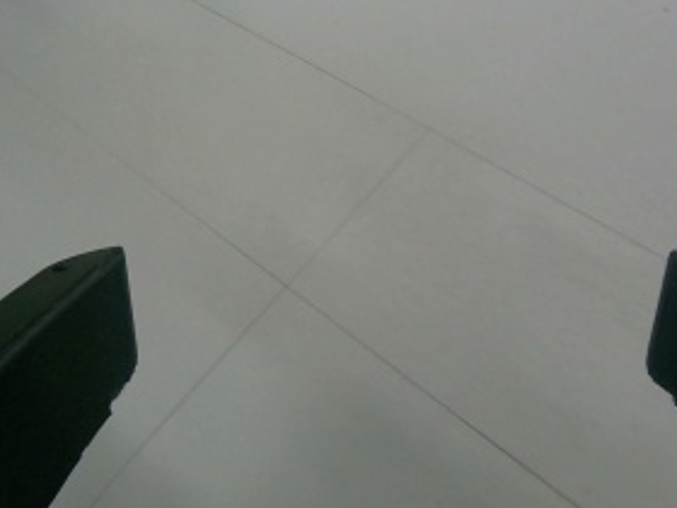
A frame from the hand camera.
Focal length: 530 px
How far is the spot at pixel [644, 434] to the spot at pixel [276, 250] in cm? About 14 cm, straight-line.
For this image, determine the depth of the spot at pixel [255, 274]. [cm] Depth: 20 cm.
Estimate the distance between the camera and the spot at pixel [276, 250]. [cm] The spot at pixel [276, 250] sits about 21 cm away.
What is the direct line distance between the spot at pixel [255, 274] and the spot at pixel [414, 477] in cm? I get 9 cm.
How far is the spot at pixel [182, 172] from the spot at pixel [155, 279] in cm? I get 5 cm.
Under 10 cm from the camera, the spot at pixel [644, 434]? Nope
What's the distance from my viewpoint to the spot at pixel [363, 400] in cm? About 18 cm from the camera.
How far back from the lens is the spot at pixel [155, 279] in cm? Maybe 20 cm.
